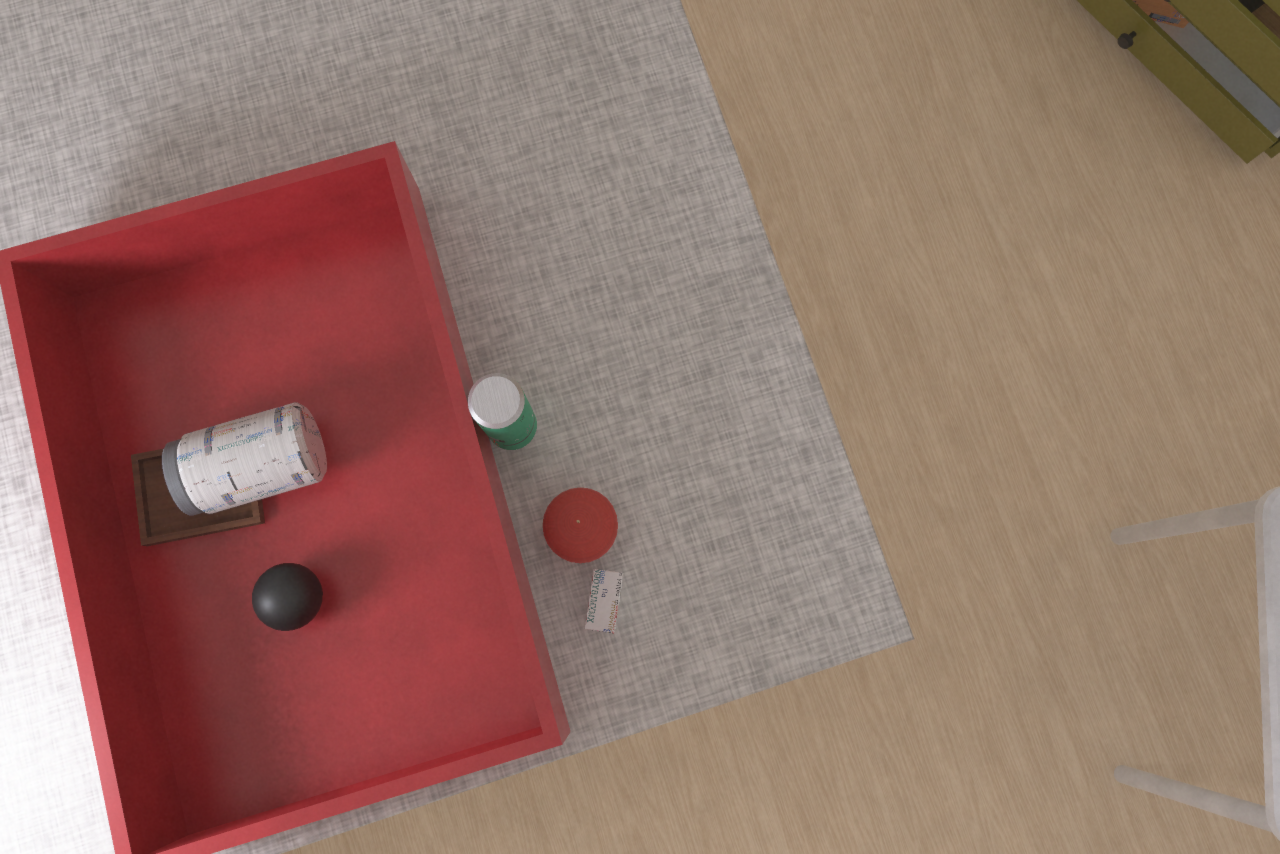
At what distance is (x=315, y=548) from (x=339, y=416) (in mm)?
139

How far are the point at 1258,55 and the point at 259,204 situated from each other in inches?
59.03

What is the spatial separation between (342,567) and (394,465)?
0.382ft

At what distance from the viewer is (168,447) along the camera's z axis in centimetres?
105.4

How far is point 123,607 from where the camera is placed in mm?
1063

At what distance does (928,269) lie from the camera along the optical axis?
1.876m

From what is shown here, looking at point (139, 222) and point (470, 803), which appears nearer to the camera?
point (139, 222)

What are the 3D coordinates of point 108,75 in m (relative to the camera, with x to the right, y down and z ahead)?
(-0.594, -0.393, 1.206)

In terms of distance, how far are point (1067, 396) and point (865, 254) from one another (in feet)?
1.375

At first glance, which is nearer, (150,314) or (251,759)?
(251,759)

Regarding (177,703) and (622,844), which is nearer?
(177,703)

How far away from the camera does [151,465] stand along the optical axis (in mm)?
1120

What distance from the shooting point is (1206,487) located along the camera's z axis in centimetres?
180.7

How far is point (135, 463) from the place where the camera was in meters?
1.109

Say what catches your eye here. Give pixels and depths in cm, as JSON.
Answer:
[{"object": "jar", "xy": [244, 460], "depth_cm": 103.8}, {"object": "can", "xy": [502, 411], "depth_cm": 100.1}]

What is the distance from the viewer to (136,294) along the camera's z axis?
115.7 cm

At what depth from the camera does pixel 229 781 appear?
1066 mm

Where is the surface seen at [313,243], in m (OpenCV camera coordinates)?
(-0.353, -0.199, 1.167)
